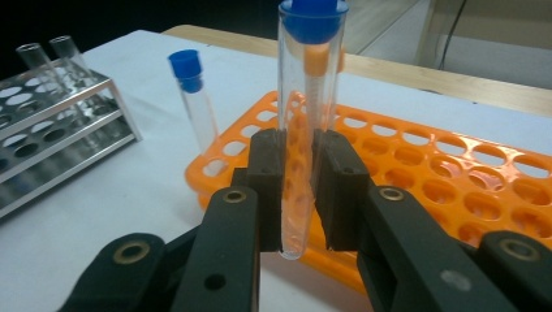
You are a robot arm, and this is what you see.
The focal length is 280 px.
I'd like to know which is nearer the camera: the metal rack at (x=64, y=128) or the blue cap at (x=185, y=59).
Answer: I'd say the blue cap.
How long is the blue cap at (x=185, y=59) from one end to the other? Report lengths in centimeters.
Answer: Somewhere around 2.1 centimetres.
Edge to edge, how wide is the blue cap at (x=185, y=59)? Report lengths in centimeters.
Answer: The blue cap at (x=185, y=59): about 1.5 centimetres.
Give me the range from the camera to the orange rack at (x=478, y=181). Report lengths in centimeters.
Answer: Roughly 17.3 centimetres from the viewpoint.
